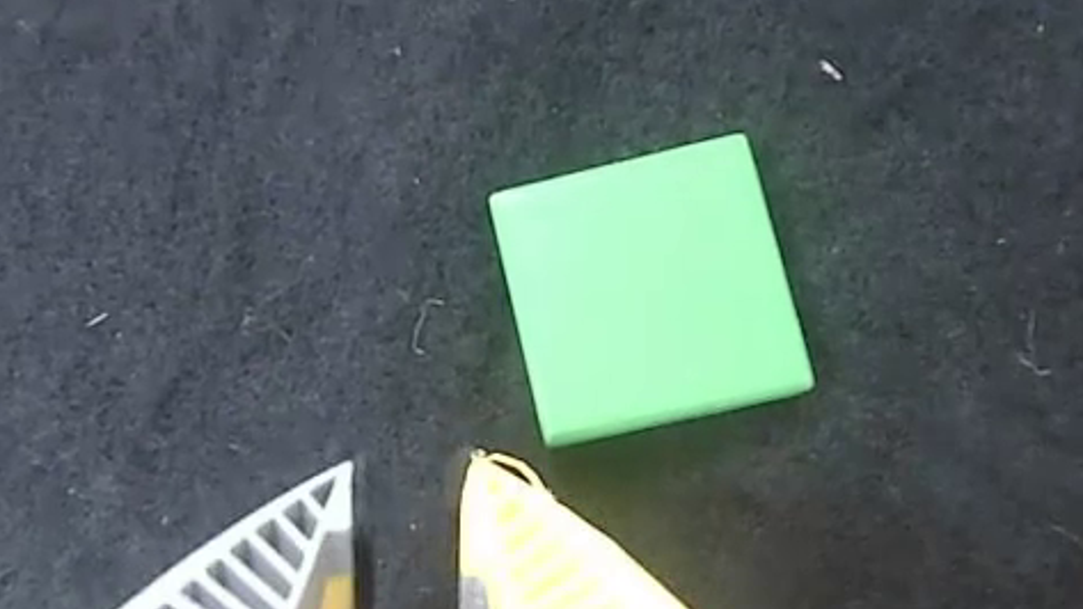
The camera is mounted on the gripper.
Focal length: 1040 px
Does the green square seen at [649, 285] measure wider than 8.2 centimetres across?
no

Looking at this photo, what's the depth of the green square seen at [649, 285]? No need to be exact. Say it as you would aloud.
fourteen centimetres

